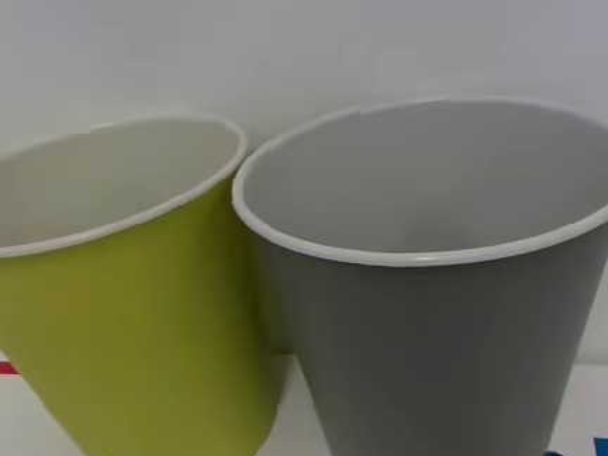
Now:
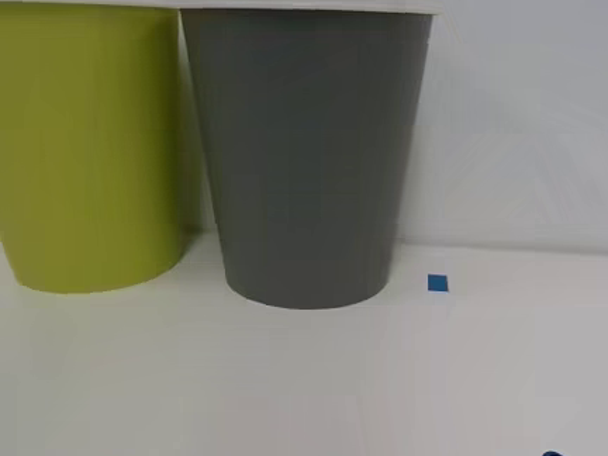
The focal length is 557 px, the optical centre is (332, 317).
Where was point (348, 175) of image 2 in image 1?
[500, 414]
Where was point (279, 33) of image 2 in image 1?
[399, 289]
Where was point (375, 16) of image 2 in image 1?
[556, 249]
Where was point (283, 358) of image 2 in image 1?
out of view
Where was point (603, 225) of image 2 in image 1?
out of view
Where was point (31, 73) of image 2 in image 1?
[65, 315]
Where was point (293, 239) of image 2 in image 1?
out of view
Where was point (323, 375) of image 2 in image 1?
out of view
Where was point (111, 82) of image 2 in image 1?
[168, 295]
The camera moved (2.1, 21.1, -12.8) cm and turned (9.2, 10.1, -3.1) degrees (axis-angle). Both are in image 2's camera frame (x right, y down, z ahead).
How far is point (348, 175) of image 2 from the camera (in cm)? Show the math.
Same point in image 1: (500, 414)
Lens distortion: small
With the camera's turn undone = (500, 414) rotated by (-9.2, -10.1, 3.1) degrees = (394, 511)
Disparity in y = 511 - 175 = 336 px
Pixels from centre = 511 - 317 = 194 px
Depth = (focal length × move down - pixels from centre × move ahead) / disparity = (557 × 21.1 - 194 × (-12.8)) / 336 = (11752.7 - (-2483.2)) / 336 = 14235.9 / 336 = 42.4 cm
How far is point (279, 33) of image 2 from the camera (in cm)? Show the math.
Same point in image 1: (399, 289)
Lens distortion: small
With the camera's turn undone = (399, 289) rotated by (-9.2, -10.1, 3.1) degrees = (299, 380)
Disparity in y = 380 - 33 = 347 px
Pixels from centre = 380 - 317 = 63 px
Depth = (focal length × move down - pixels from centre × move ahead) / disparity = (557 × 21.1 - 63 × (-12.8)) / 347 = (11752.7 - (-806.4)) / 347 = 12559.1 / 347 = 36.2 cm
